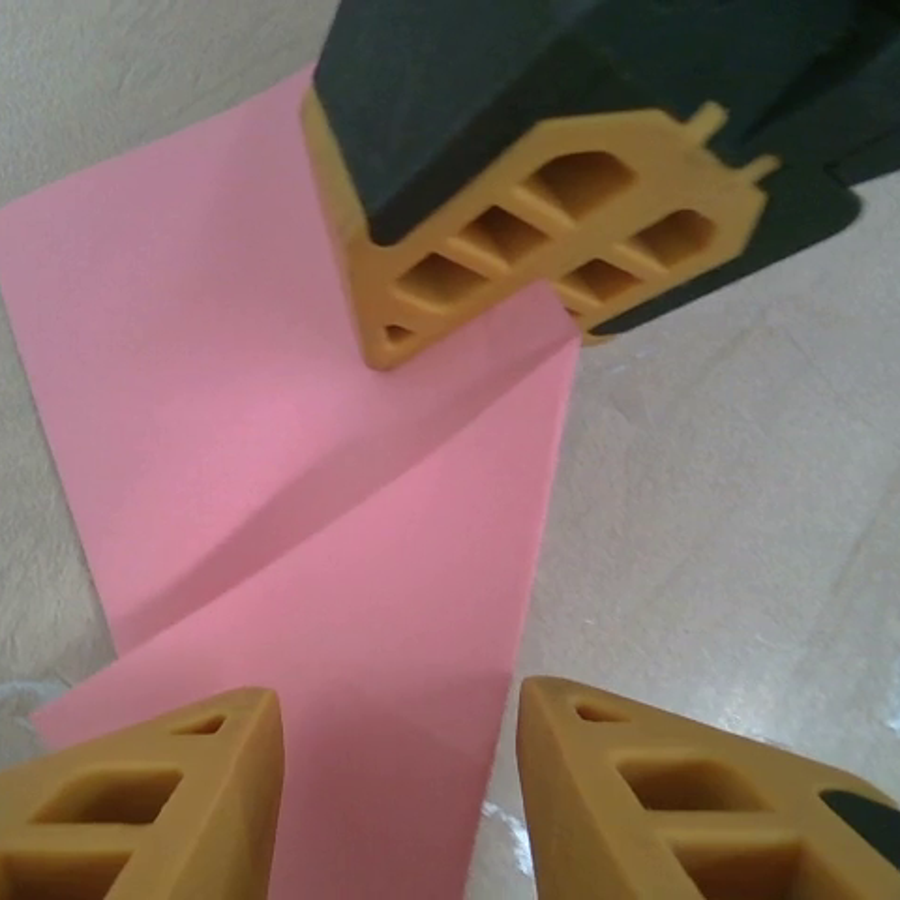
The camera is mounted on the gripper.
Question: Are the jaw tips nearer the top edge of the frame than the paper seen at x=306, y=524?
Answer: no

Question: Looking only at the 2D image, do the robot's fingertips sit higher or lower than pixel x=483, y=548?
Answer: lower

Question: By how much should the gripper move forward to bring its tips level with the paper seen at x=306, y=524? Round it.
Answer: around 5 cm

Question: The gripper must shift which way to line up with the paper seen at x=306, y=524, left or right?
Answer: left

